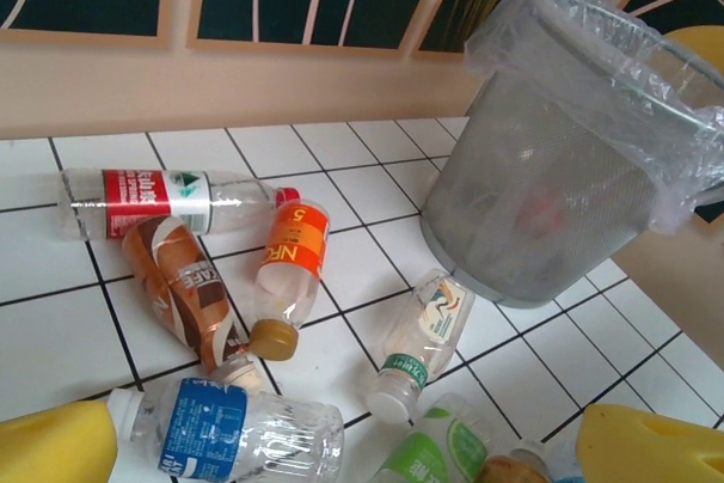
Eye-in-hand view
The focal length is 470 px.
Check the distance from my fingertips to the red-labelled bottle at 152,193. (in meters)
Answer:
0.37
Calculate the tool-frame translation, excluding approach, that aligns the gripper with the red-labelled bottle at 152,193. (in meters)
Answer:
0.17 to the left, then 0.06 down
